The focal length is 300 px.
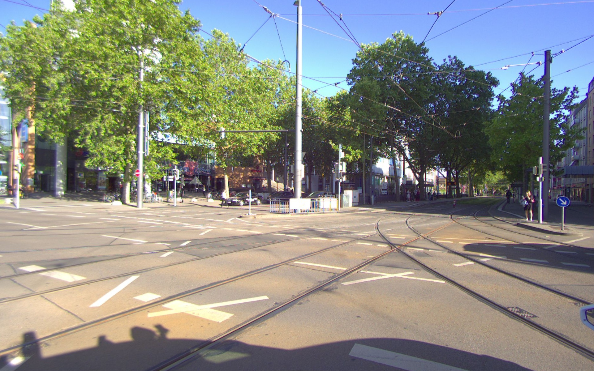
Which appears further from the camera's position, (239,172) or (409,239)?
(239,172)

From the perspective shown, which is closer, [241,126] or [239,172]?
[241,126]

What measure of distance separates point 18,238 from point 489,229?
17383mm

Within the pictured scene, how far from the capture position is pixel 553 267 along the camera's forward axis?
21.4 ft

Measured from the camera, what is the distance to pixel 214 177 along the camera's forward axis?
70940 millimetres

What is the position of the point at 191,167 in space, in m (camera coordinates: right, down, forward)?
(-23.26, -4.21, 65.99)

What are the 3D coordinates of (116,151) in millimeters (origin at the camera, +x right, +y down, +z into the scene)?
(-16333, -3057, 27170)

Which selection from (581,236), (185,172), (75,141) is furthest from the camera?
(185,172)

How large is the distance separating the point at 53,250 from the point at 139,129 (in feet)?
63.2

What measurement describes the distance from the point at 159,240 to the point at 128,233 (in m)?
2.39

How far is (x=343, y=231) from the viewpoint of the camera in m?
11.8

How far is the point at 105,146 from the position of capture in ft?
88.8

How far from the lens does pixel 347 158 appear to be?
88.9ft

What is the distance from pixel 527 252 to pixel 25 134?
56.5 meters

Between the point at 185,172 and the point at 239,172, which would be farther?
the point at 239,172

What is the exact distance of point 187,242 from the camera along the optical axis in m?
9.35

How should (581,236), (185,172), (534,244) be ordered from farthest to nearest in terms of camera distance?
1. (185,172)
2. (581,236)
3. (534,244)

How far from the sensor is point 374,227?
13.3 metres

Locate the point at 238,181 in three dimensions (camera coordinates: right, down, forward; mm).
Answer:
(-14314, -1412, 71077)

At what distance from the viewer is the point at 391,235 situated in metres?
11.1

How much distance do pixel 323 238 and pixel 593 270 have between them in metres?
6.55

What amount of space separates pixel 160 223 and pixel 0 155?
2436 centimetres

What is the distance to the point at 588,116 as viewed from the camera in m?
62.4
